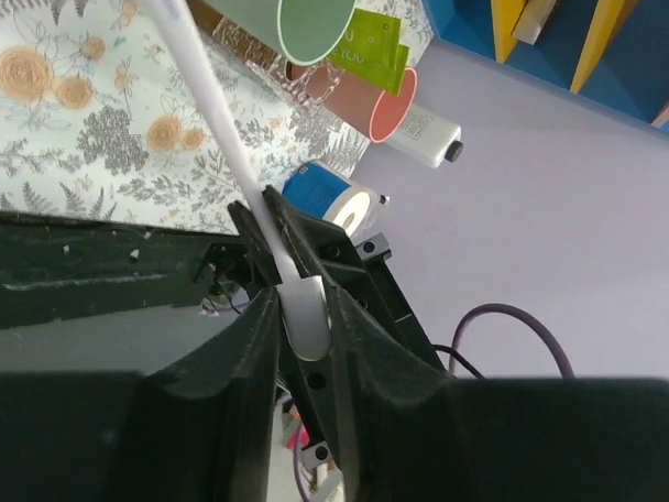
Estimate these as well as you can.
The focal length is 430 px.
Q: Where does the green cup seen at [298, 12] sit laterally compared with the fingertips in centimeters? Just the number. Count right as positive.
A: -0.8
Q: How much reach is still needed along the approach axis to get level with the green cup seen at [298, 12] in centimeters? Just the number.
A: 26.7
